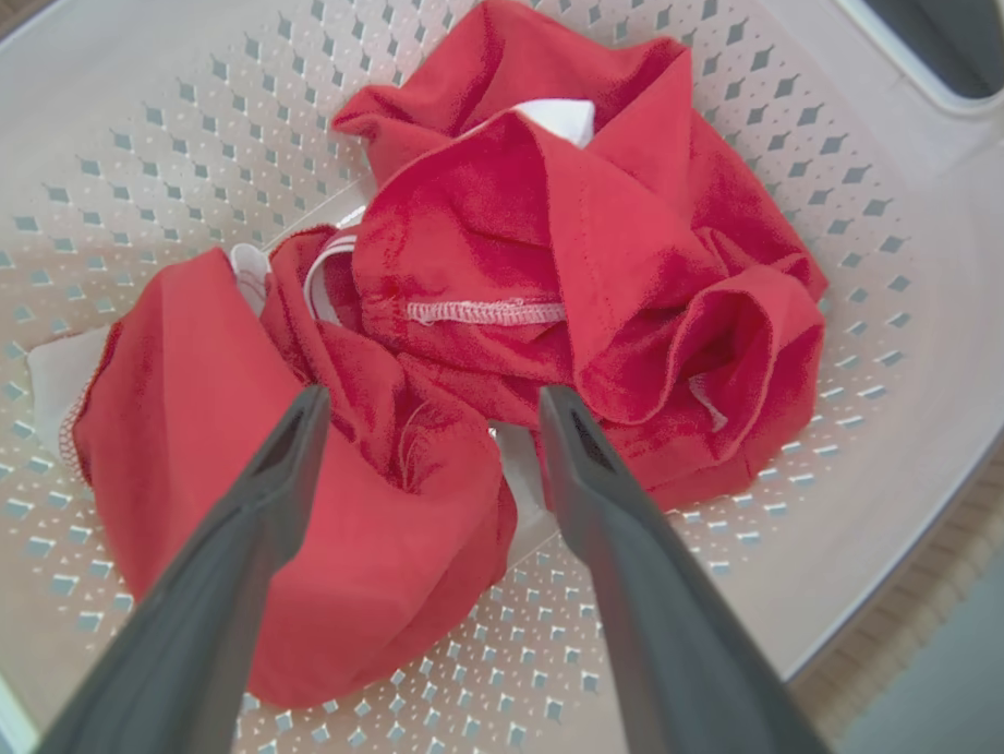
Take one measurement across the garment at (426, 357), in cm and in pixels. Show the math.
Actual size: about 25.6 cm
Endpoints: (111, 548), (744, 165)
Size in pixels = sqrt((744 - 111)^2 + (548 - 165)^2) = 740 px
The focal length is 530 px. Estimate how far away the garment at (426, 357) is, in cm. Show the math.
Depth = focal length * actual size / size in pixels = 530 * 25.6 / 740 = 18.3 cm
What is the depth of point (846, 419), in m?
0.151
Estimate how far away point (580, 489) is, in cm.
8.5
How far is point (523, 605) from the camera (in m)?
0.188
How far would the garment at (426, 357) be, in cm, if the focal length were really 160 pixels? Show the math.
Depth = focal length * actual size / size in pixels = 160 * 25.6 / 740 = 5.5 cm
